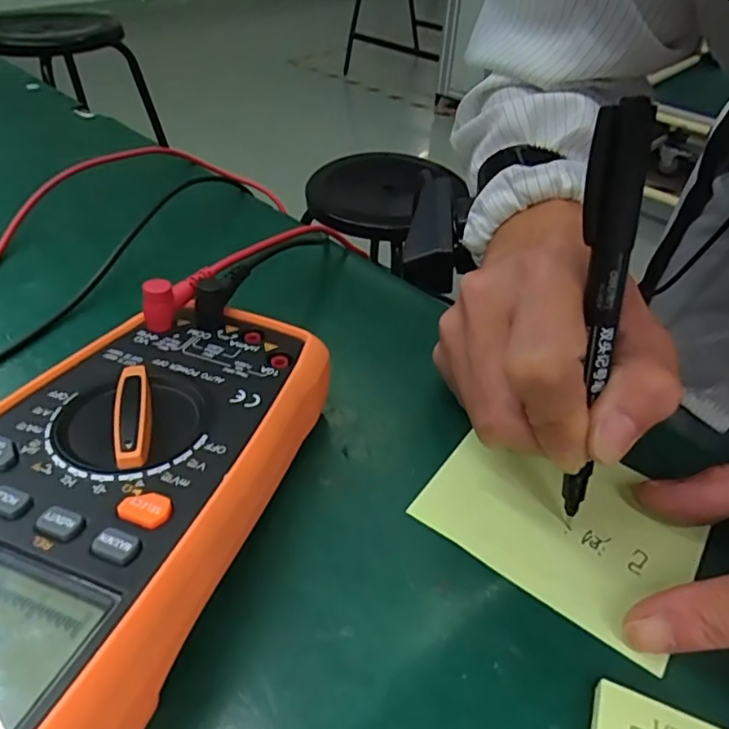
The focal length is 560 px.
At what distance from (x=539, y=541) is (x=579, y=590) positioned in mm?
20

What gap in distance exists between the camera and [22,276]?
0.974 ft

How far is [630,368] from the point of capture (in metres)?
0.17

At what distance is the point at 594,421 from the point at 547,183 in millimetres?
142

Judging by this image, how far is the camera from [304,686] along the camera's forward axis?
157mm

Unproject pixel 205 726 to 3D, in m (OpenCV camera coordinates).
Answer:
(-0.042, 0.096, 0.147)

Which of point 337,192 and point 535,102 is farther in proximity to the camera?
point 337,192

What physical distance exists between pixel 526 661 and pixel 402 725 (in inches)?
1.62

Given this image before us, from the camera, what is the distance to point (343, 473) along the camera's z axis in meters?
0.21

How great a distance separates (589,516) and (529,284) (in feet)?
0.29

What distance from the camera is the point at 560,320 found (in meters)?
0.16

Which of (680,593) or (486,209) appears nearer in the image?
(680,593)

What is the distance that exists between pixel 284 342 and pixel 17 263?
0.607 feet

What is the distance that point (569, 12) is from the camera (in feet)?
0.97

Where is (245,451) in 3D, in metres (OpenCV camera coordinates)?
(-0.035, 0.026, 0.165)

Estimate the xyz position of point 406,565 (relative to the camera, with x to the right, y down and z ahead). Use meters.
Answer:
(0.014, 0.067, 0.185)

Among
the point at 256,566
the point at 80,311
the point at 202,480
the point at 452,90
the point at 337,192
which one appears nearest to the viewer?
the point at 202,480

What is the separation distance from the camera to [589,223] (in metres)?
0.16

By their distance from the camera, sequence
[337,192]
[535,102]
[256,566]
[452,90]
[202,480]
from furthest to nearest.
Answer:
[452,90] → [337,192] → [535,102] → [256,566] → [202,480]

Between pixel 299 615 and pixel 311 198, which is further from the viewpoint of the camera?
pixel 311 198

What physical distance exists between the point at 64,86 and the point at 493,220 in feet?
5.28

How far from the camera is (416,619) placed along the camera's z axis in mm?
173

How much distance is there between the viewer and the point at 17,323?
0.27 metres
